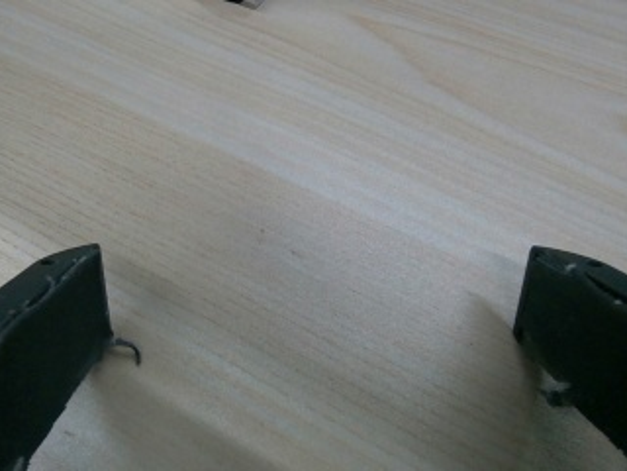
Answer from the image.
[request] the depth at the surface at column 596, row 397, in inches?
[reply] 2.9 in.
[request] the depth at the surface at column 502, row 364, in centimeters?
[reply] 10.2 cm.
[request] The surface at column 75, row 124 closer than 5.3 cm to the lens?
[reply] No.
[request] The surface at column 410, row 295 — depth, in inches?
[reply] 4.2 in.
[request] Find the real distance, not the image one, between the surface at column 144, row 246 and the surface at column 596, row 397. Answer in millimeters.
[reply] 98 mm.
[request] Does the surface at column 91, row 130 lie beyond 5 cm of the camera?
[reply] Yes.
